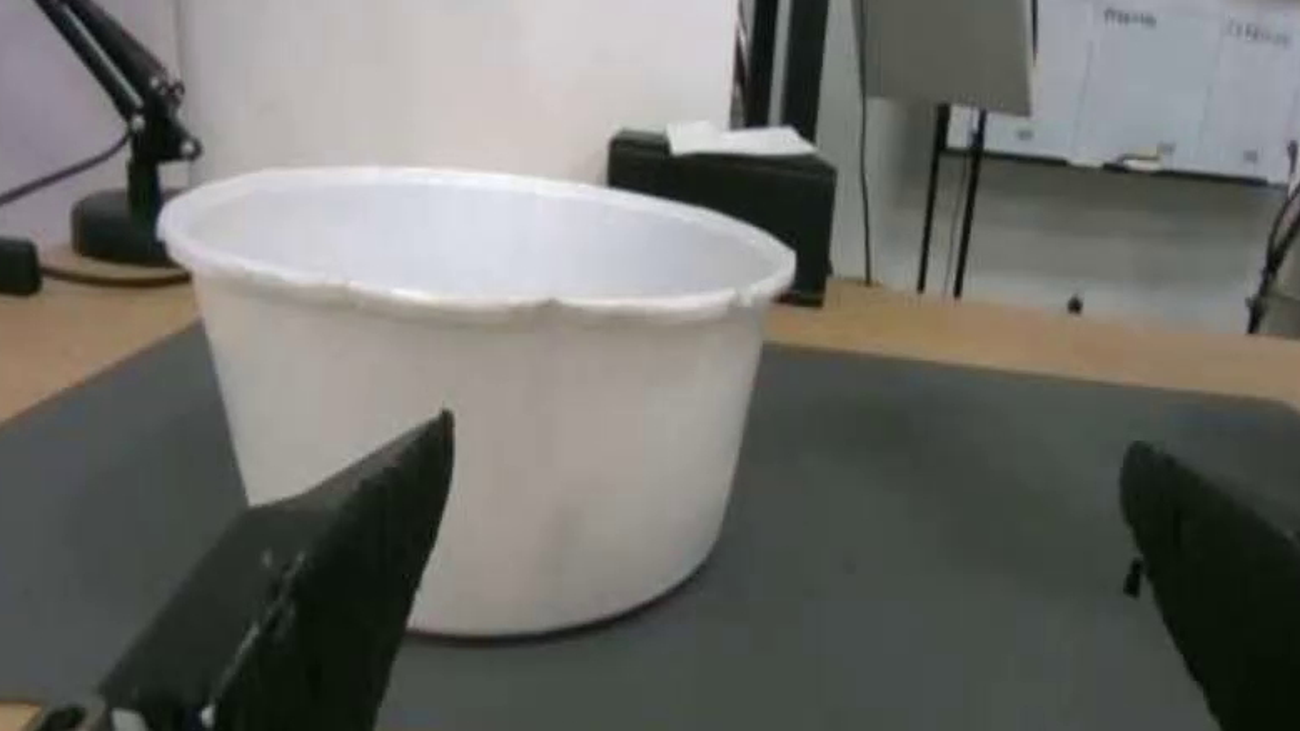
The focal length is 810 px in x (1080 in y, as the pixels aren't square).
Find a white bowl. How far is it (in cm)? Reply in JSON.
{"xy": [581, 322], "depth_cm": 23.1}
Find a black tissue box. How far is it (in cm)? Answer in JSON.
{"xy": [781, 197], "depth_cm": 70.4}
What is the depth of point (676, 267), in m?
0.401
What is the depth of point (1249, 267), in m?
3.070
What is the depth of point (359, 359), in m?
0.229
